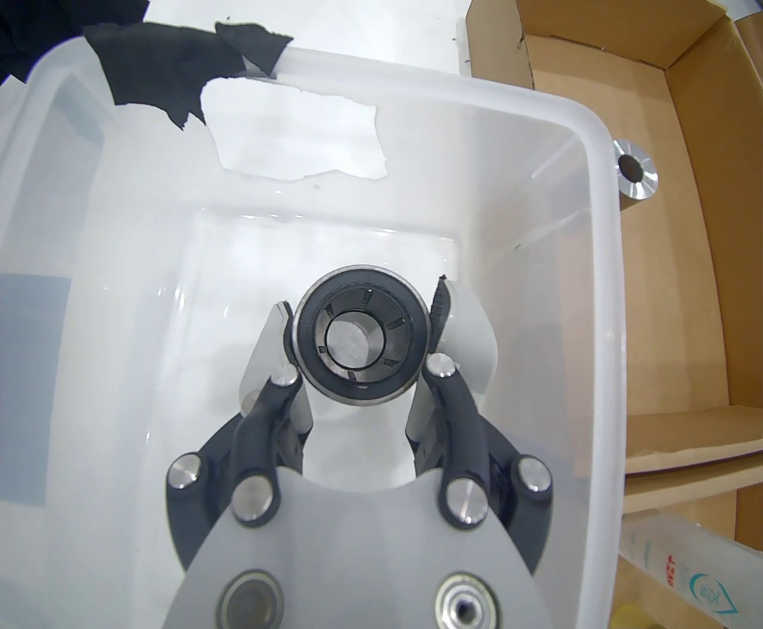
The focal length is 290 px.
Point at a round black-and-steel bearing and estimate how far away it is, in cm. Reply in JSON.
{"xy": [313, 334], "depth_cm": 10.5}
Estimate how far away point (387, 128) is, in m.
0.108
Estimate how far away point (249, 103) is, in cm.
10.1
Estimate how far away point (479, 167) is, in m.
0.124
